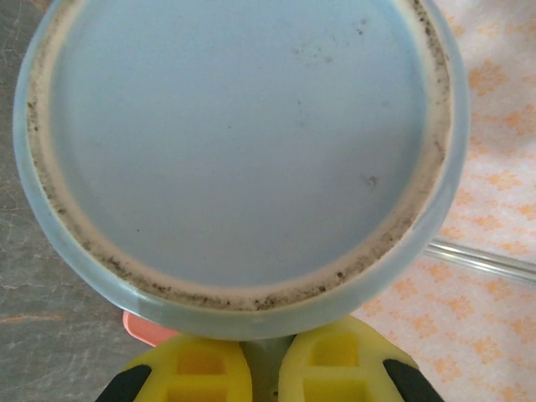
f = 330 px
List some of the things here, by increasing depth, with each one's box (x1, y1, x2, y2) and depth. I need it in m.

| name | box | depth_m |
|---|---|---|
| pink plastic object | [122, 312, 178, 347] | 0.421 |
| floral paper towel | [437, 0, 536, 262] | 0.663 |

